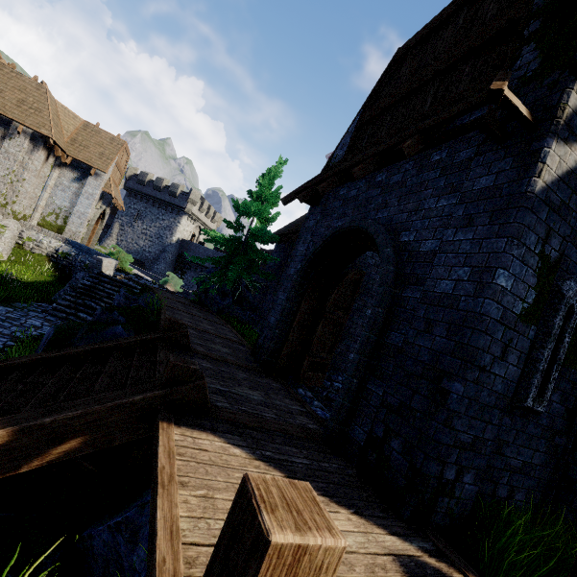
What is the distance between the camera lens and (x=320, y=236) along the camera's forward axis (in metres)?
8.08

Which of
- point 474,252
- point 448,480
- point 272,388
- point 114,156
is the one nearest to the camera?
point 448,480

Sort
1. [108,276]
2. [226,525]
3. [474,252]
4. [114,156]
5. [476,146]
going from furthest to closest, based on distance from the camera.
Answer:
[114,156], [108,276], [476,146], [474,252], [226,525]

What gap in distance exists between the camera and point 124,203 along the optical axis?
145 feet

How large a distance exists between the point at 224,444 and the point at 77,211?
962 inches

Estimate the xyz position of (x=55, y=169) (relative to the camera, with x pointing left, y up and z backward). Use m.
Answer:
(16.03, 8.17, -21.08)

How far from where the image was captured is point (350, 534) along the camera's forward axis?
8.98ft

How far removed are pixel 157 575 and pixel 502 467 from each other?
4.46 m

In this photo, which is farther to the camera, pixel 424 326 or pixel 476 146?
pixel 476 146

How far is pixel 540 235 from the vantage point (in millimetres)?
3637

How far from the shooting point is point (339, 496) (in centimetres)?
330

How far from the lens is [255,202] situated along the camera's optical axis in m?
16.2

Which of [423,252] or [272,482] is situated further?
[423,252]

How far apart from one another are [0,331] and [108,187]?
56.8 feet

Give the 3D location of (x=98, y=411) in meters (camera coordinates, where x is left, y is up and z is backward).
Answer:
(2.15, -1.39, -3.42)

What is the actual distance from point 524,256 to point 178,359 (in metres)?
4.32

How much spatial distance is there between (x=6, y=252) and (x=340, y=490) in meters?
23.3

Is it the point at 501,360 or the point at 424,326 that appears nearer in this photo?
the point at 501,360

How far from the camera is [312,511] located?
46.6 inches

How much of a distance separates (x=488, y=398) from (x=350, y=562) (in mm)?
2341

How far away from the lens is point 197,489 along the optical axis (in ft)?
8.26

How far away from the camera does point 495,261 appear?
3.54 meters

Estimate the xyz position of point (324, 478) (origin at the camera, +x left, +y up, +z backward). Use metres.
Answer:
(-0.41, -2.21, -3.54)
